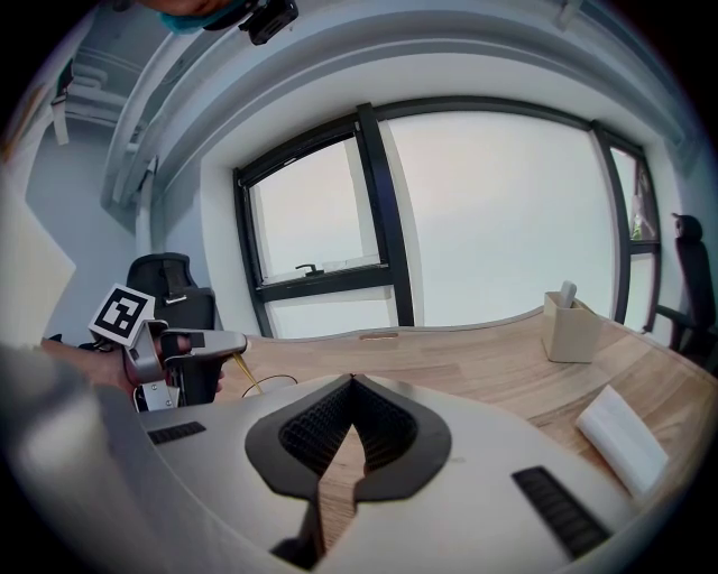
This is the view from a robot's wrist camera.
Query: I'm checking: pixel x=458, y=175 further than 50 centimeters from the camera?
Result: yep
Query: Length of the straight line joining pixel x=232, y=224 and pixel x=477, y=173 (centimeters)?
Result: 134
Query: Estimate the camera's range to pixel x=296, y=376. Answer in centimeters.
Result: 35
Query: Please report the distance between the lens and pixel x=477, y=173. Answer in centimeters.
Result: 62
Query: From where this photo was taken, how far away is pixel x=273, y=144 (centimeters)?
Result: 74
Query: please estimate depth for pixel x=466, y=252
Answer in centimeters.
Result: 71
Query: From this vantage point, how far off is pixel x=232, y=224 (centimeters)?
Result: 84
